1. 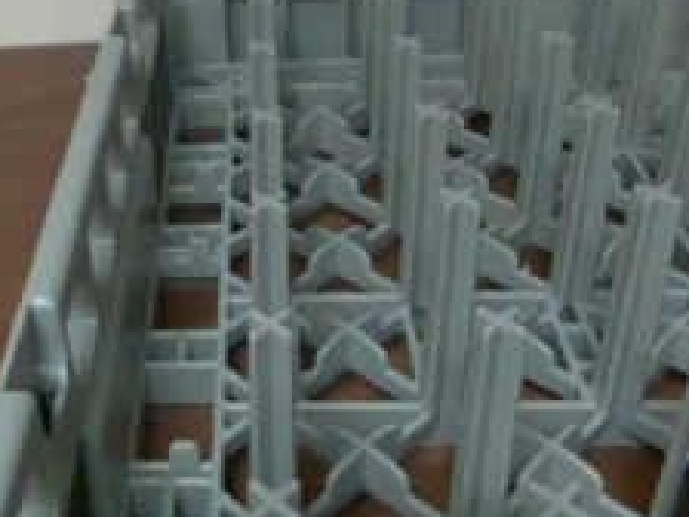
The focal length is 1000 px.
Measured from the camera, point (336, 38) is 20.5 inches away.
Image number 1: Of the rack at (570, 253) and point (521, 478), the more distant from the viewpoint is the rack at (570, 253).
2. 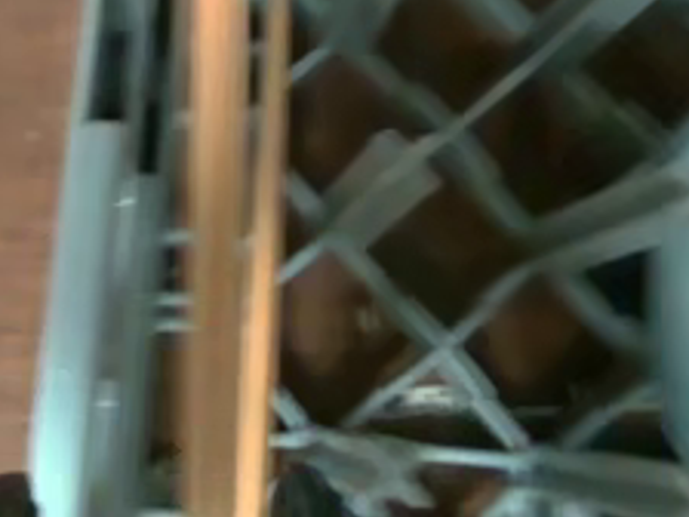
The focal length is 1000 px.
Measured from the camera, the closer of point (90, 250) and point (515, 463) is point (90, 250).
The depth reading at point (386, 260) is 10.5 inches.
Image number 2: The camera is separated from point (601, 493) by 9.4 inches.
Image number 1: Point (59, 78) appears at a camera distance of 21.7 inches.
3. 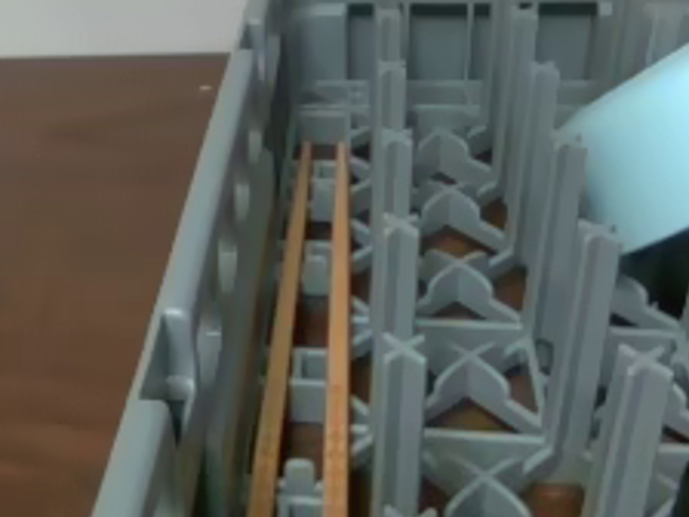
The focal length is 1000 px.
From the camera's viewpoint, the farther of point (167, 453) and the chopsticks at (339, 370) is the chopsticks at (339, 370).
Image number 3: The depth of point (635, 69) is 21.0 inches.
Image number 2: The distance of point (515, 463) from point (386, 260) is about 2.3 inches.
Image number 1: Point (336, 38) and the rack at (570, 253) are 8.1 inches apart.
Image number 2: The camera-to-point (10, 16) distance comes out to 10.4 inches.
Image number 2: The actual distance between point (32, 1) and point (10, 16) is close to 0.3 inches.
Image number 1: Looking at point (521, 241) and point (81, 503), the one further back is point (521, 241).
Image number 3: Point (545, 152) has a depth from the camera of 15.1 inches.
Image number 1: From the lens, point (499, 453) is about 10.5 inches away.
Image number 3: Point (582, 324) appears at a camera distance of 11.9 inches.
